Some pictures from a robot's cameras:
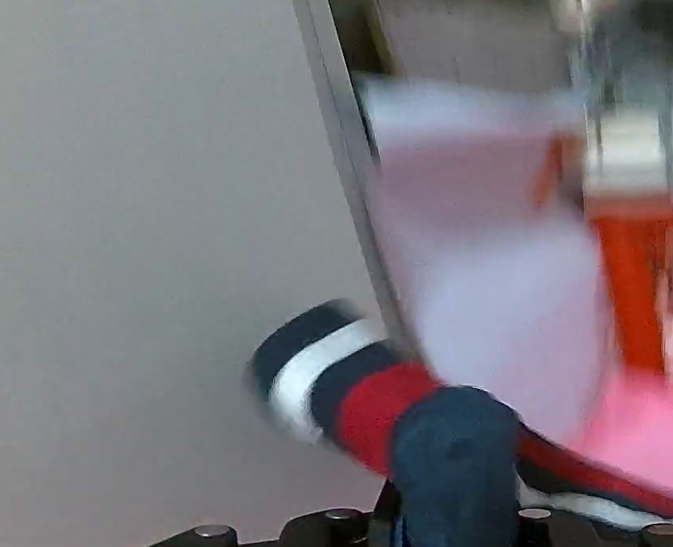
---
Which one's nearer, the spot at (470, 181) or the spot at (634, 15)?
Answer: the spot at (470, 181)
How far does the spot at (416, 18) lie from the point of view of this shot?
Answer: about 300 millimeters
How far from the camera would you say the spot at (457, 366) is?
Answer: about 242 millimeters
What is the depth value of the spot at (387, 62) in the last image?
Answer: about 286 millimeters
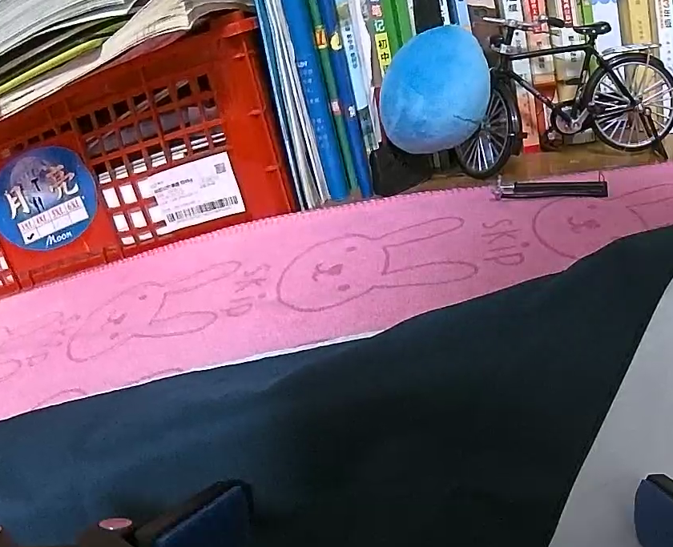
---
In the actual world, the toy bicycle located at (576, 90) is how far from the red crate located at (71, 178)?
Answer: about 339 millimeters
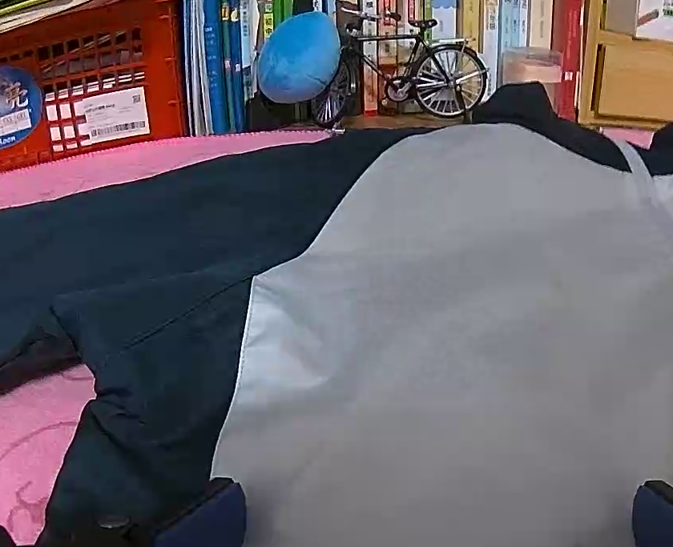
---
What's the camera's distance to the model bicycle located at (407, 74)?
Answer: about 495 millimeters
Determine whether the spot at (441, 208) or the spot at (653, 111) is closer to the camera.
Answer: the spot at (441, 208)
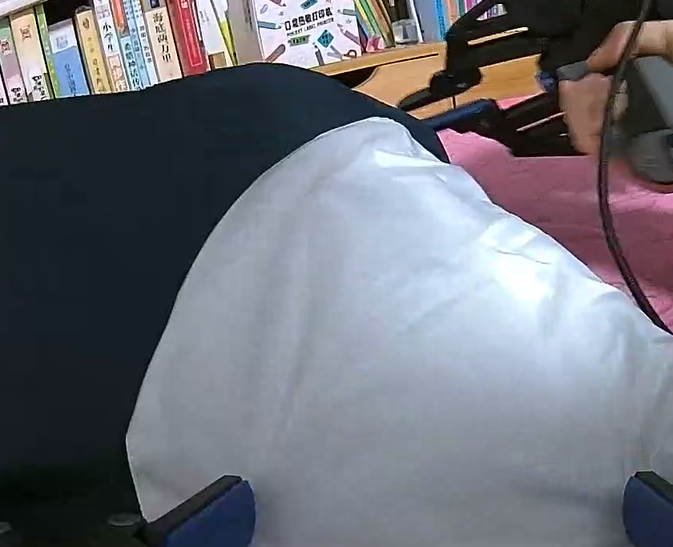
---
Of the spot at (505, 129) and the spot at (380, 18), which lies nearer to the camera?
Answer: the spot at (505, 129)
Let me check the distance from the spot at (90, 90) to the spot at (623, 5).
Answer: about 442 millimeters
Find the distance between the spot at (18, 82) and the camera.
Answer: about 461 millimeters
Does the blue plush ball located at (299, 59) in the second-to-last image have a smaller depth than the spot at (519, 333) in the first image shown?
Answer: no
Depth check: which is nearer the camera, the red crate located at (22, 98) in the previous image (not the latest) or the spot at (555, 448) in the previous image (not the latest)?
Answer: the spot at (555, 448) in the previous image (not the latest)
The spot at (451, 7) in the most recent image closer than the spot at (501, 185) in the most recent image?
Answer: no
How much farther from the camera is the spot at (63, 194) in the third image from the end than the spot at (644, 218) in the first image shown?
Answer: 66 millimeters
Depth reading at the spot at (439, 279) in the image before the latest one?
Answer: about 221 millimeters
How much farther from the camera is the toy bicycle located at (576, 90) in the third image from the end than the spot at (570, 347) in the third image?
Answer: 176 millimeters
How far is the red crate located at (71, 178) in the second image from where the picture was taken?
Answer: about 382 millimeters
